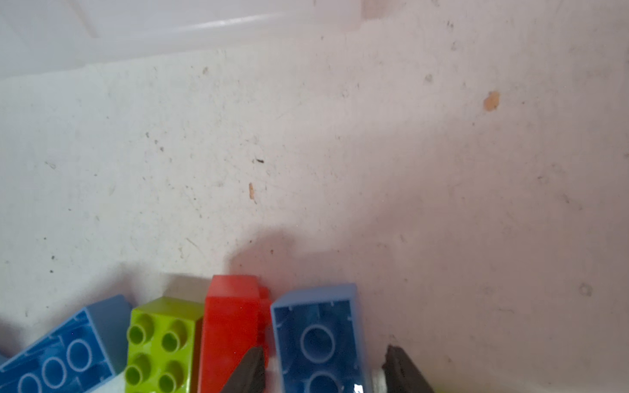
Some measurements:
Of pixel (290, 345) and pixel (312, 123), the camera is closer to pixel (290, 345).
The actual distance between pixel (290, 345) and pixel (111, 219) is close to 0.114 metres.
In terms of distance to the camera, between pixel (435, 260) and pixel (111, 219) the larger belongs to pixel (111, 219).
The distance of the blue brick @ (326, 389) from pixel (435, 260) is about 0.064 metres.
